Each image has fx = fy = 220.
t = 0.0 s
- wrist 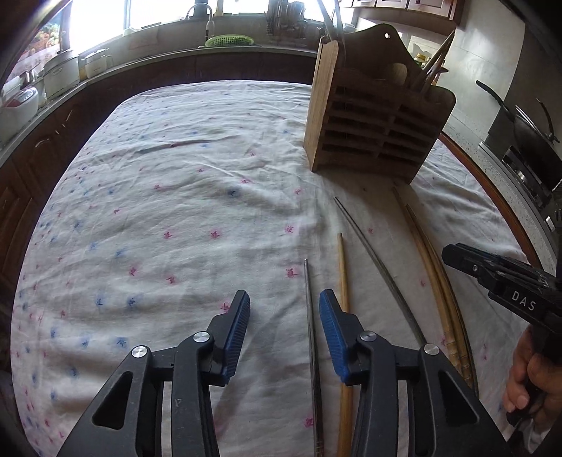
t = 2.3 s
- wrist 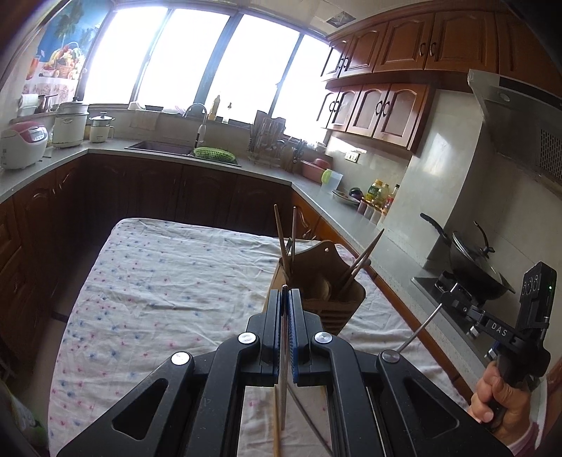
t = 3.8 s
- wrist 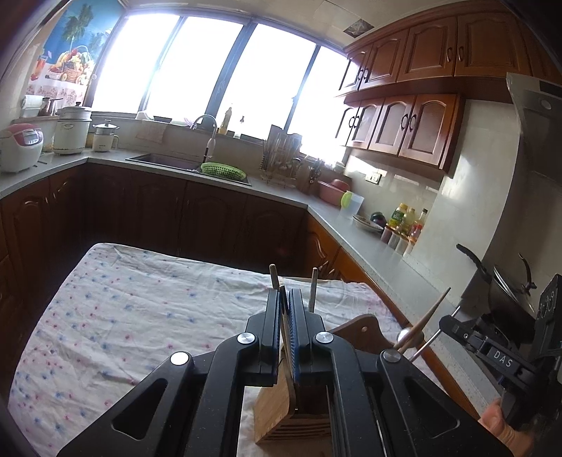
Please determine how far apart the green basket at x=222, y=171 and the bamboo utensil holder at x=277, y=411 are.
The 3D distance between the green basket at x=222, y=171 and the bamboo utensil holder at x=277, y=411 comes to 1.222 m.
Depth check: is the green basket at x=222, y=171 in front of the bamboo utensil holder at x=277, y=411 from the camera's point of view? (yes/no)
no
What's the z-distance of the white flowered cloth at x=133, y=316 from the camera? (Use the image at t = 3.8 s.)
From the lens, the white flowered cloth at x=133, y=316 is about 0.271 m away.
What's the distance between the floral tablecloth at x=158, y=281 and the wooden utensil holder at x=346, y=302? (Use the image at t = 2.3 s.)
The floral tablecloth at x=158, y=281 and the wooden utensil holder at x=346, y=302 are 0.360 m apart.
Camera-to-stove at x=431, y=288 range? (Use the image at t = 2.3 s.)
Along the camera's viewing axis, the stove at x=431, y=288 is 0.626 m out.
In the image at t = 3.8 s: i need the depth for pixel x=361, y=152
Measured from the camera, pixel x=361, y=152 is 1.647 m away.
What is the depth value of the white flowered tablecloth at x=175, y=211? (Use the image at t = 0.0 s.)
From the look of it, the white flowered tablecloth at x=175, y=211 is 0.164 m from the camera.
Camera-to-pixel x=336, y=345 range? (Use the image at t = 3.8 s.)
Measured from the camera, pixel x=336, y=345 is 0.071 m away.
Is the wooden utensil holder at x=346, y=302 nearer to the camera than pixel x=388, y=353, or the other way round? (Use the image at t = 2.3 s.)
Comparing how far pixel x=388, y=353 and the wooden utensil holder at x=346, y=302 are from the camera, the nearer is pixel x=388, y=353.
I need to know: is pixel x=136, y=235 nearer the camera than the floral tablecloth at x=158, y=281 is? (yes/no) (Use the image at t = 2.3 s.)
no
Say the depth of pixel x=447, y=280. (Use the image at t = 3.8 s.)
From where the picture was taken, pixel x=447, y=280 is about 0.664 m away.
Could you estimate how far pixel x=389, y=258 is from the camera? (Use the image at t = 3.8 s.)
Relative to the camera, pixel x=389, y=258 sits at a depth of 0.840 m.
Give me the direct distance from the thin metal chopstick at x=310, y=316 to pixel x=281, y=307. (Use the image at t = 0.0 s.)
The distance of the thin metal chopstick at x=310, y=316 from pixel x=281, y=307 is about 0.019 m.
